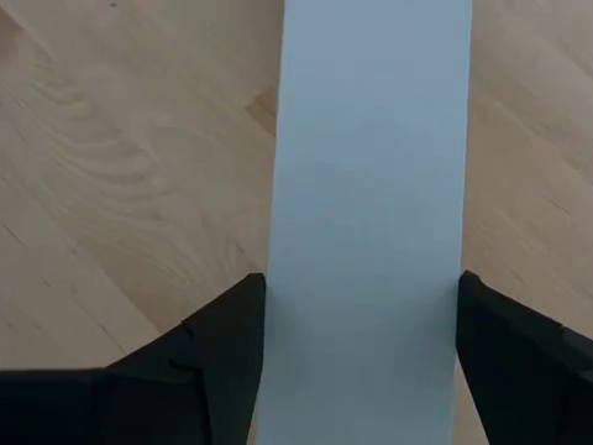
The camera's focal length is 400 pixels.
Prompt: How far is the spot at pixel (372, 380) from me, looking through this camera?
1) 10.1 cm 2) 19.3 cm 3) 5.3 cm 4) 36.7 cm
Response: 1

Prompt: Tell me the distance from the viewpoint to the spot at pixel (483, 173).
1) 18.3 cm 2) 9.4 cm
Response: 1

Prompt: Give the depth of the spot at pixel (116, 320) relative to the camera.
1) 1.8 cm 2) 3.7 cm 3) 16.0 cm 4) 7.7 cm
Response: 3

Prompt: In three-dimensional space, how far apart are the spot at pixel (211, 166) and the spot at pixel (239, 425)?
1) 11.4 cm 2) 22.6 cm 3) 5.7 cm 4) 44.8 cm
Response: 1

